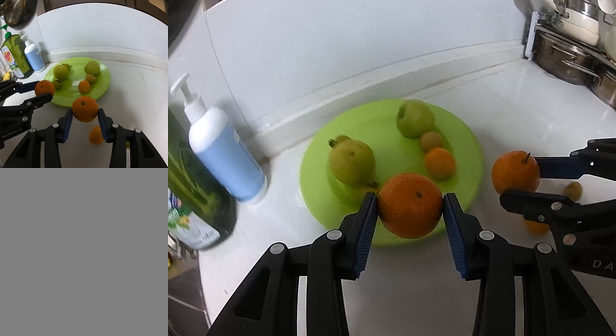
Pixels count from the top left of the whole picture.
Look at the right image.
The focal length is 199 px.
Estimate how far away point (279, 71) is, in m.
0.213
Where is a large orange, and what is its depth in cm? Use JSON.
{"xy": [410, 206], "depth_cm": 10.5}
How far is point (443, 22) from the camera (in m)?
0.315
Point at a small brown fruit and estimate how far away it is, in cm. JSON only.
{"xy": [573, 189], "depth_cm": 17.5}
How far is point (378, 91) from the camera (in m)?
0.318
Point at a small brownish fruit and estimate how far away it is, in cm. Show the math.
Pixel: (431, 140)
Opposite edges: (419, 144), (443, 137)
Size in the image = √((443 − 419)² + (144 − 137)²) = 25 px
Actual size ≈ 3.0 cm
Depth = focal length × actual size / size in the image = 199 × 3.0 / 25 = 23.9 cm
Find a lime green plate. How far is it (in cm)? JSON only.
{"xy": [380, 124], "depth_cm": 28.6}
